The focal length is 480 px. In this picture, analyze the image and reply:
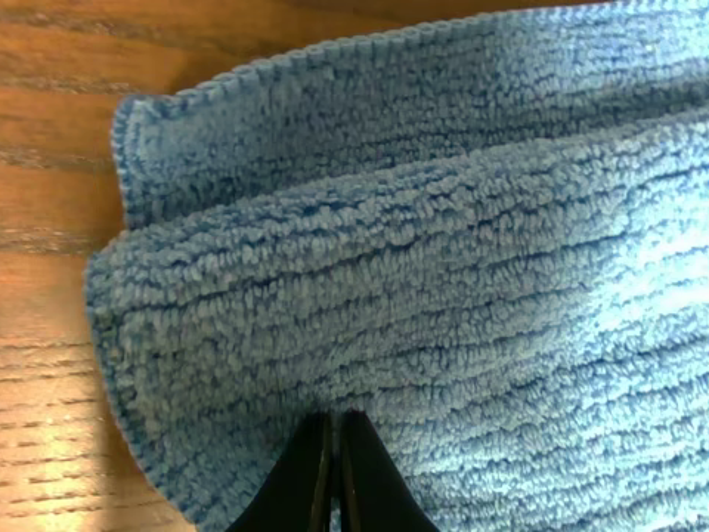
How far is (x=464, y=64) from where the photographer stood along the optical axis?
9.0 cm

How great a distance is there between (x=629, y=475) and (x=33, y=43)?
0.14m

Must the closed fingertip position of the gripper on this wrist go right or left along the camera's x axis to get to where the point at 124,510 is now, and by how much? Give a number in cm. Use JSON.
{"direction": "left", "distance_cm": 4.0}

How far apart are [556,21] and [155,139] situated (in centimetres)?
7.7

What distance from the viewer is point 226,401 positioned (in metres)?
0.08

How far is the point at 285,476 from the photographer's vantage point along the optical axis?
6.7cm

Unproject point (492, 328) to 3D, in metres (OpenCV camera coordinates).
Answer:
(0.026, 0.012, 0.090)

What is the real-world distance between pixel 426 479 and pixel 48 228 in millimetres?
85

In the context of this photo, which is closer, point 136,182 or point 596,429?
point 136,182

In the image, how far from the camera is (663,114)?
0.328 ft

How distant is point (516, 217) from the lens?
0.09 metres

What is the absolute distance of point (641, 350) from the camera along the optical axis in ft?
0.33

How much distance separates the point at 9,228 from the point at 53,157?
0.048 ft

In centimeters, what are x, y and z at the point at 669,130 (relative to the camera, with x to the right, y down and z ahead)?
(5.9, -2.5, 9.1)

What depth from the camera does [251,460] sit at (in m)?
0.09

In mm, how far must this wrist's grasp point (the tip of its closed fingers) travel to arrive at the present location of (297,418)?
11

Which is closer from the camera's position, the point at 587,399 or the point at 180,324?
the point at 180,324

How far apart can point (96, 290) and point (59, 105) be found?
34mm

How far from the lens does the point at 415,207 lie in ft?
0.27

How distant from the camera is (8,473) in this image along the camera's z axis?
0.09 metres

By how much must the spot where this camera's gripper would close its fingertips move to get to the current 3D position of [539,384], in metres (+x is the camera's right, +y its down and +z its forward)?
(0.042, -0.010, 0.001)

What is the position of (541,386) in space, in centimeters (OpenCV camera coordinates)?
(3.7, 2.4, 9.6)

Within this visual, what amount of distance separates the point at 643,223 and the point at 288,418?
0.07 metres
